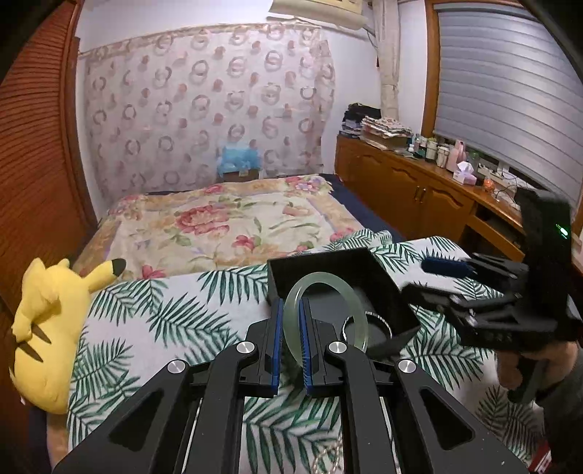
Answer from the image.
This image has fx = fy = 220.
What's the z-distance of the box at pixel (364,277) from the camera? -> Estimated at 27 centimeters.
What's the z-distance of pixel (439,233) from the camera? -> It's 119 centimeters away.
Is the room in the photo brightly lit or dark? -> Brightly lit
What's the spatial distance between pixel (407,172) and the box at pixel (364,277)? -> Looks like 140 centimeters.
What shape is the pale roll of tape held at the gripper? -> A ring
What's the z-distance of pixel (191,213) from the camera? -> About 105 centimeters from the camera.
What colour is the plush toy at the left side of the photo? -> Yellow
